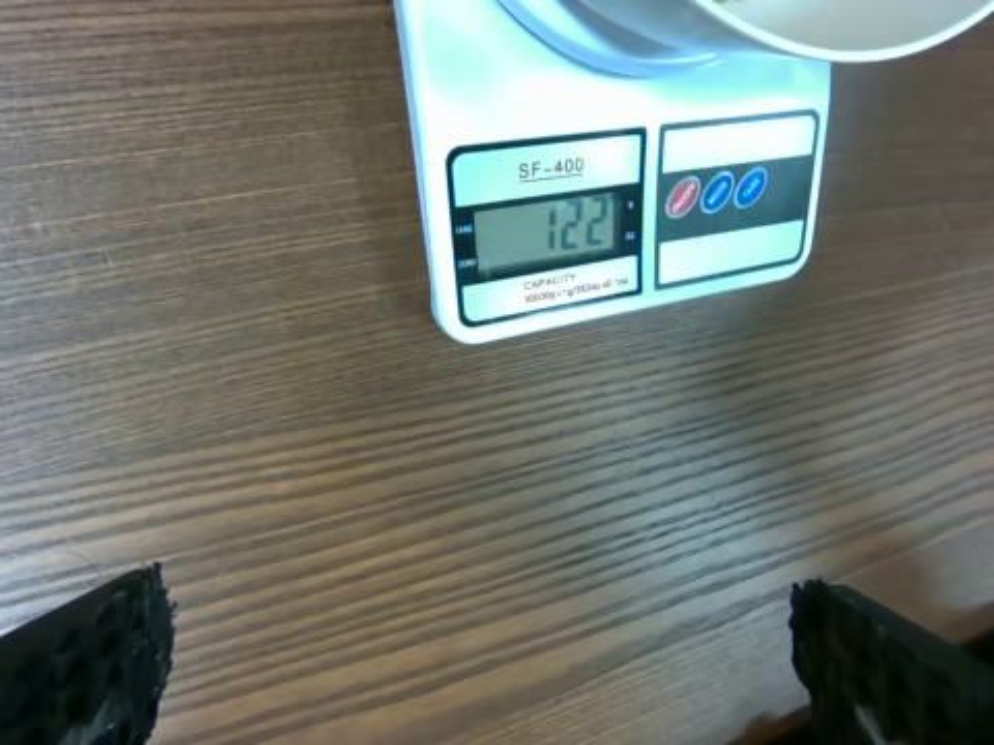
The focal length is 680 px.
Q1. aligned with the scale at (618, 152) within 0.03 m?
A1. No.

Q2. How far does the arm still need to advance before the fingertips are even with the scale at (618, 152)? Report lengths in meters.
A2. 0.15 m.

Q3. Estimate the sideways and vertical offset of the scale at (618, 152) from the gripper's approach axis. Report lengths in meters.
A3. Right 0.04 m, then up 0.04 m.

